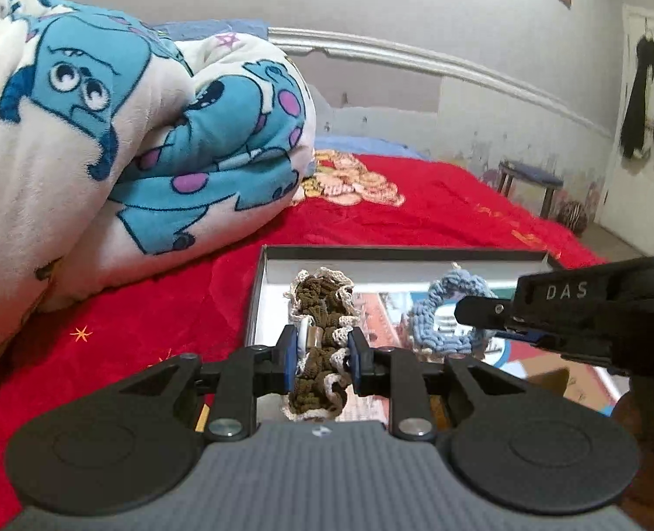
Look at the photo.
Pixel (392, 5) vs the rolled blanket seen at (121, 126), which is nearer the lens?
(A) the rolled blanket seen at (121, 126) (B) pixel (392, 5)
(A) the rolled blanket seen at (121, 126)
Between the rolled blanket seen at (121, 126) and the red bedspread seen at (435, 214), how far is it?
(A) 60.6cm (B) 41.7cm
(B) 41.7cm
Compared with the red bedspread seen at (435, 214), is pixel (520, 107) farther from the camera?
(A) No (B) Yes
(B) Yes
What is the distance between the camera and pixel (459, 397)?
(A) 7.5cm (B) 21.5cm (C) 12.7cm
(A) 7.5cm
